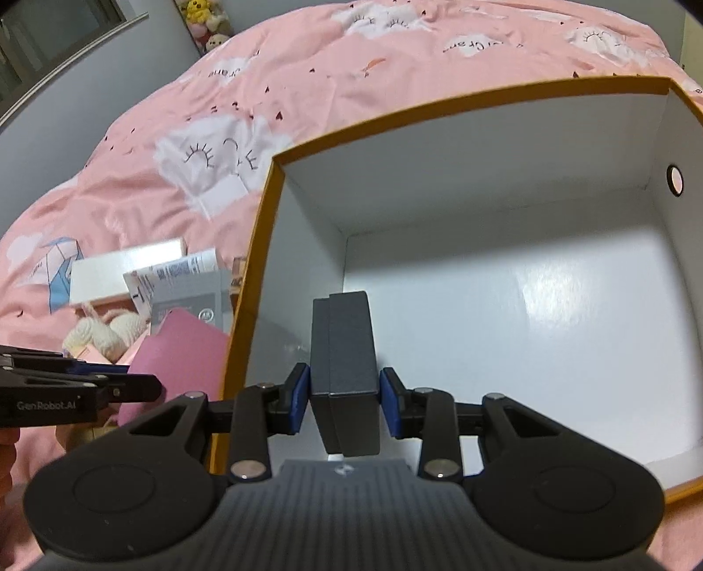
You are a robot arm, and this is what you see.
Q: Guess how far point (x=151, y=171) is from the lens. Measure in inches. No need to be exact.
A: 15 inches
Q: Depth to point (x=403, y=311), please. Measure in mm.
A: 256 millimetres
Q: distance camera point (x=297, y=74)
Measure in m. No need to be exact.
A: 0.50 metres
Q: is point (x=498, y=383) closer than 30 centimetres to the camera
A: yes
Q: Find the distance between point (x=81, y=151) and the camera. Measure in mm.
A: 1075 millimetres
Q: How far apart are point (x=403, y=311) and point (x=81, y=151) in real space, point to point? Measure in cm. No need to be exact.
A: 170 centimetres
